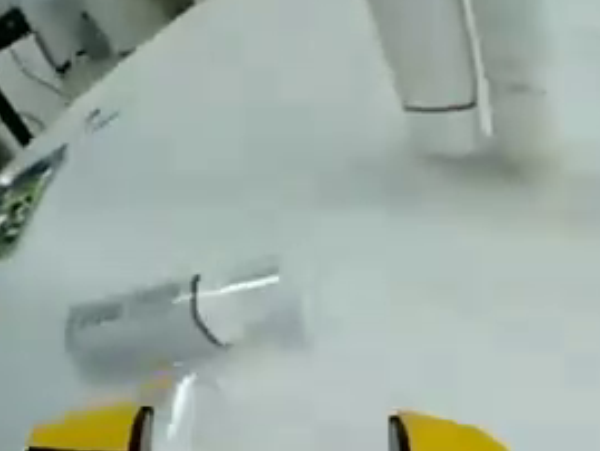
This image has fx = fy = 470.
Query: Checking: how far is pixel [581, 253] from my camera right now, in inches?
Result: 7.2 inches.
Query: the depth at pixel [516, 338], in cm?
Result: 16.8 centimetres.
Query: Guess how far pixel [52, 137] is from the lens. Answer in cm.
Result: 52.5 centimetres.
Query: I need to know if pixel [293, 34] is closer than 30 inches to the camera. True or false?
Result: True.
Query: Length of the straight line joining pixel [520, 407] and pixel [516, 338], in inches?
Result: 1.2 inches.
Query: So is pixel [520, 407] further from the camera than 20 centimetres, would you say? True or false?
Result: False.
